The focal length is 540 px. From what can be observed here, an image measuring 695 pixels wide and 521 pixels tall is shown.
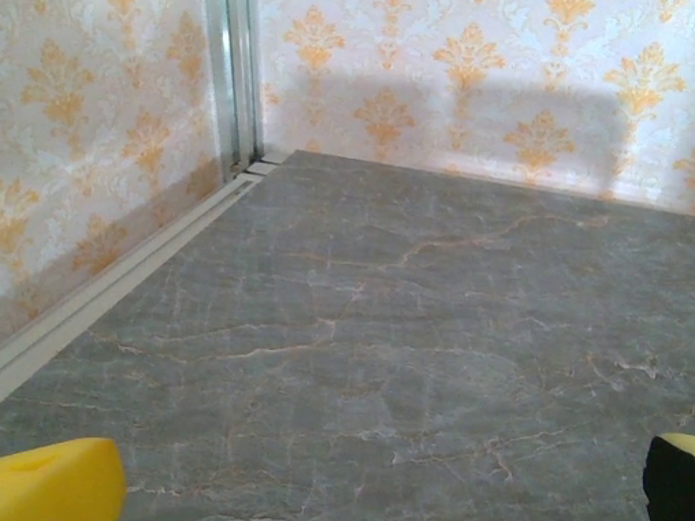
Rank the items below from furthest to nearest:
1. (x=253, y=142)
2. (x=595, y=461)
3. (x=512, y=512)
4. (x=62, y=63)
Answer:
(x=253, y=142)
(x=62, y=63)
(x=595, y=461)
(x=512, y=512)

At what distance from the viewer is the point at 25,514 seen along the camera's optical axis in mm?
75

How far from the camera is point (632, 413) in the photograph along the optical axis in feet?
0.830

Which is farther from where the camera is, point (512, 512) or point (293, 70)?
point (293, 70)

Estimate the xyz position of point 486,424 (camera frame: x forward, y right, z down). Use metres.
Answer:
(0.247, 0.065, 0.076)

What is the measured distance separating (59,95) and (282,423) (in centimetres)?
26.8

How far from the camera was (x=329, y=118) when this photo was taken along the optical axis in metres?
0.528

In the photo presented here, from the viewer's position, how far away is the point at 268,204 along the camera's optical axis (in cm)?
42.8

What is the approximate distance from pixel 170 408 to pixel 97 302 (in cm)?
10.6

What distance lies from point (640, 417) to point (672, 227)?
227 mm

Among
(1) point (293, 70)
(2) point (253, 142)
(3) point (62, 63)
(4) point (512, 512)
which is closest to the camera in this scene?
(4) point (512, 512)

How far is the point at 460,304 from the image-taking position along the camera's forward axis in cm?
32.5

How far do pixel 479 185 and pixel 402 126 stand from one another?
9.4cm

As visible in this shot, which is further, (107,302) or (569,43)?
(569,43)

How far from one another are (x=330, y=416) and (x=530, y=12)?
0.358 m

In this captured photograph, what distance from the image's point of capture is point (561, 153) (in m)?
0.465

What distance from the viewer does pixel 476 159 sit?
0.494m

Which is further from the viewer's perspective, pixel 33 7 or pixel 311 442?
pixel 33 7

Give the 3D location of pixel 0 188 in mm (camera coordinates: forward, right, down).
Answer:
(335, -211, -44)

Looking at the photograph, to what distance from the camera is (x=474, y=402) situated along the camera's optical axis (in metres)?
0.257

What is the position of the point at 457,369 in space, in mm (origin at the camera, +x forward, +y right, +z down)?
(277, 57, 57)

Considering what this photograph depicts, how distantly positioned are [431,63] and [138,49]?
0.239m

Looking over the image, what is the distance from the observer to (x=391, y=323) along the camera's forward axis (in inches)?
12.11
